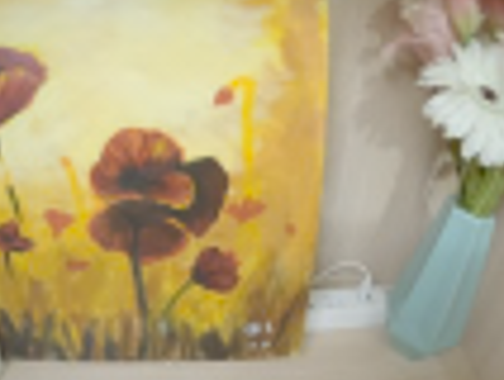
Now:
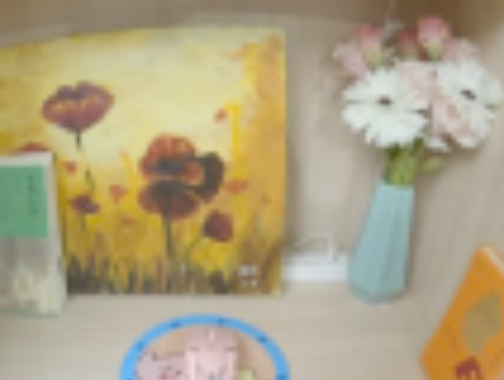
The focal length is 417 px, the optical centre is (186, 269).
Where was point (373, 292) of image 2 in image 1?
[421, 349]
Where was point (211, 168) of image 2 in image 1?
[207, 182]
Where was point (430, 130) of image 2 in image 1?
out of view
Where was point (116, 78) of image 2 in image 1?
[51, 37]
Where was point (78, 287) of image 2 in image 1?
[14, 351]
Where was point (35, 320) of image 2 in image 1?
out of view
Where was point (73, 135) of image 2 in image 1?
out of view
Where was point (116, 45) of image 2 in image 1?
out of view
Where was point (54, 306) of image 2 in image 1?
out of view
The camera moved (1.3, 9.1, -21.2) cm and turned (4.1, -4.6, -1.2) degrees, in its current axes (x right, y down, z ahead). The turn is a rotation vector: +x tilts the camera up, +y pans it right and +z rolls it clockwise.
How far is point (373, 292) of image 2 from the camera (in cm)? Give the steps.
Match in image 1: (421, 349)
Lens distortion: too large to triangulate
Depth ≈ 58.1 cm
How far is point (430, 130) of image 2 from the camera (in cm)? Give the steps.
Match in image 1: out of view, so can't triangulate
Depth ≈ 43.7 cm
